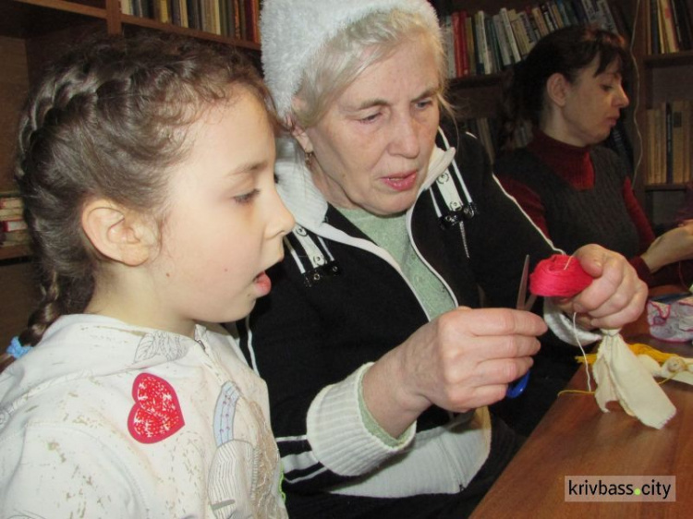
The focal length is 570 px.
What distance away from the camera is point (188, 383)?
0.76 m

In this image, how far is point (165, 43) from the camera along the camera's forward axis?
0.80m

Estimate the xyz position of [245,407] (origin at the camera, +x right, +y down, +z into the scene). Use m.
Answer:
(-0.15, 0.22, 0.84)

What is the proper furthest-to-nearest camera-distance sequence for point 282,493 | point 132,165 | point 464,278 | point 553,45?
point 553,45 → point 464,278 → point 282,493 → point 132,165

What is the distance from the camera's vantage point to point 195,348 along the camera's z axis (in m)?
0.81

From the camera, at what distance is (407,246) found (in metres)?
1.23

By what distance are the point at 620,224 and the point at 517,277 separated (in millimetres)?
948

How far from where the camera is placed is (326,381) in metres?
1.09

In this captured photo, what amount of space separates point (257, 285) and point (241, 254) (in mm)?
72

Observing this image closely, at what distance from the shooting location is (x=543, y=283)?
866 mm

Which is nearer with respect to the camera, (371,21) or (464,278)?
(371,21)

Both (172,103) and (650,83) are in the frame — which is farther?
(650,83)

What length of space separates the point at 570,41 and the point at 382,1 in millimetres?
1372

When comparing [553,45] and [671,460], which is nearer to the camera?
[671,460]

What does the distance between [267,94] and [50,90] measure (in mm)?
291

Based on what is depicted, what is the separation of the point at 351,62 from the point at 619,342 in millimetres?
655

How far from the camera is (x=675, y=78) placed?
3008 mm

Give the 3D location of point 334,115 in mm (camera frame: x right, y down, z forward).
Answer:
(-21, -263, 1047)

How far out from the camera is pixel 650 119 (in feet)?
9.42

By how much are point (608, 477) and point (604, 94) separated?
69.8 inches

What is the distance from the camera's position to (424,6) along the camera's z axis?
1078mm

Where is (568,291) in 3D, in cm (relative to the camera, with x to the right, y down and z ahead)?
(35, 5, 91)

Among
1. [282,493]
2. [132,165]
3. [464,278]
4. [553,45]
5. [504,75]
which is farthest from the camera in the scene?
[504,75]
